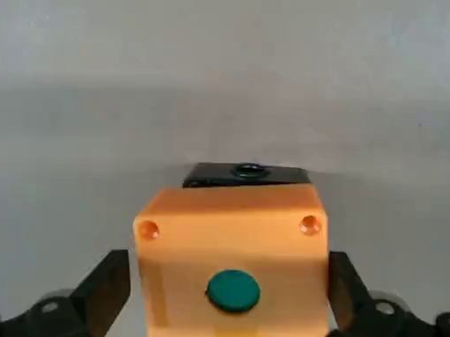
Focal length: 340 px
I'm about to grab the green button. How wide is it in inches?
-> 0.9in
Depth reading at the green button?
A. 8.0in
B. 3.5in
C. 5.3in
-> C
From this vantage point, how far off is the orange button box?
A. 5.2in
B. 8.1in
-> A
